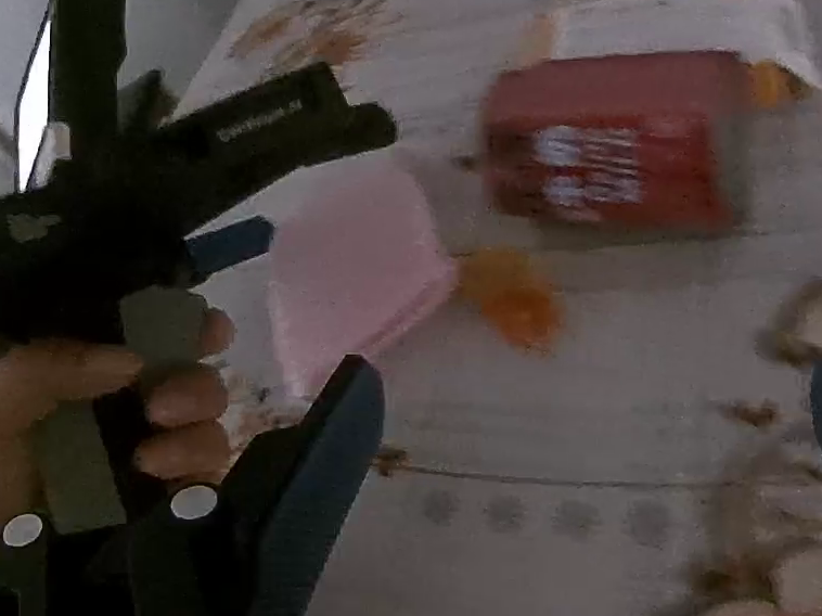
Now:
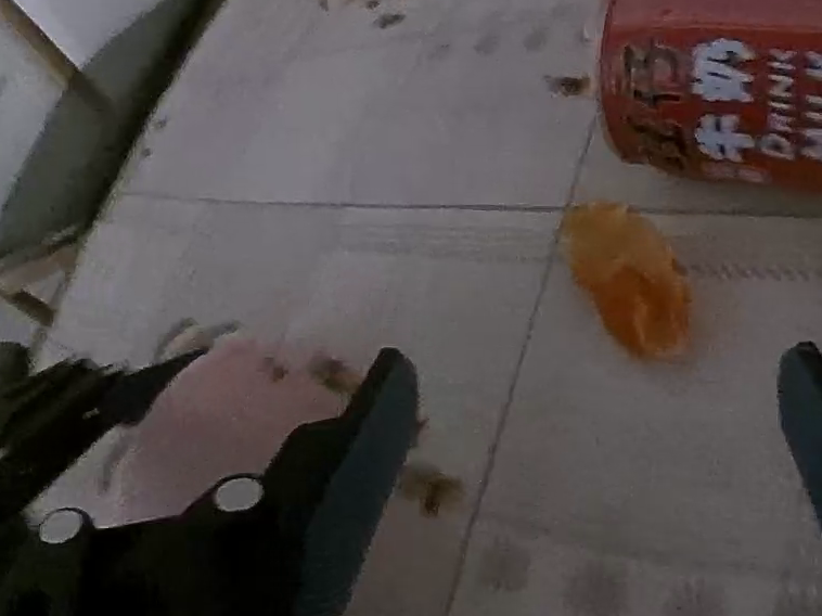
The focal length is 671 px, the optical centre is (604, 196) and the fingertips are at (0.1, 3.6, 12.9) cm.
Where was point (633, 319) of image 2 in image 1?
[519, 326]
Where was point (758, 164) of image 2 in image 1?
[592, 207]
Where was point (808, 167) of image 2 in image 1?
[625, 207]
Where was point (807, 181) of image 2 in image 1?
[630, 218]
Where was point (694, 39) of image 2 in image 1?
[540, 126]
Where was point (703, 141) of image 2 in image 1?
[553, 195]
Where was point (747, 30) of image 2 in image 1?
[574, 118]
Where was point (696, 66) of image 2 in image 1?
[543, 144]
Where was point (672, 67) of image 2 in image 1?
[529, 146]
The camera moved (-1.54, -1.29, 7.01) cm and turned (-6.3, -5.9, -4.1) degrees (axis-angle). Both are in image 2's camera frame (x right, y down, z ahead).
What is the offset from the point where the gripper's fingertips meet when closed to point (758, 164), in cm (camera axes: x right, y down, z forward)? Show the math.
Same point in image 1: (592, 207)
Lens distortion: small
With the camera's turn undone = (592, 207) rotated by (6.3, 5.9, 4.1) degrees = (663, 135)
Parallax in x = 663 - 758 = -95 px
Pixels from centre = 663 - 604 = 59 px
Depth = (focal length * move right - pixels from centre * move ahead) / parallax = (671 * (-1.54) - 59 * 7.01) / (-95) = (-1033.34 - 413.59) / (-95) = -1446.93 / (-95) = 15.2 cm
Right of the camera = (x - centre x) * depth / focal length = (758 - 604) * 15.2 / 671 = 3.5 cm
Down from the camera = (y - centre y) * depth / focal length = (164 - 196) * 15.2 / 671 = -0.7 cm
From the fingertips = (right, down, depth) - fingertips = (3.5, -0.7, 15.2) - (0.1, 3.6, 12.9) = (3.4, -4.3, 2.3) cm
Between the fingers? no
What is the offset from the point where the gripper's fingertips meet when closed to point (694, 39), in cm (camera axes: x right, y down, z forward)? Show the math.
Same point in image 1: (540, 126)
Lens distortion: small
With the camera's turn undone = (540, 126) rotated by (6.3, 5.9, 4.1) degrees = (617, 49)
Parallax in x = 617 - 694 = -77 px
Pixels from centre = 617 - 604 = 13 px
Depth = (focal length * move right - pixels from centre * move ahead) / parallax = (671 * (-1.54) - 13 * 7.01) / (-77) = (-1033.34 - 91.13) / (-77) = -1124.47 / (-77) = 14.6 cm
Right of the camera = (x - centre x) * depth / focal length = (694 - 604) * 14.6 / 671 = 2.0 cm
Down from the camera = (y - centre y) * depth / focal length = (39 - 196) * 14.6 / 671 = -3.4 cm
From the fingertips = (right, down, depth) - fingertips = (2.0, -3.4, 14.6) - (0.1, 3.6, 12.9) = (1.9, -7.0, 1.7) cm
Between the fingers? no
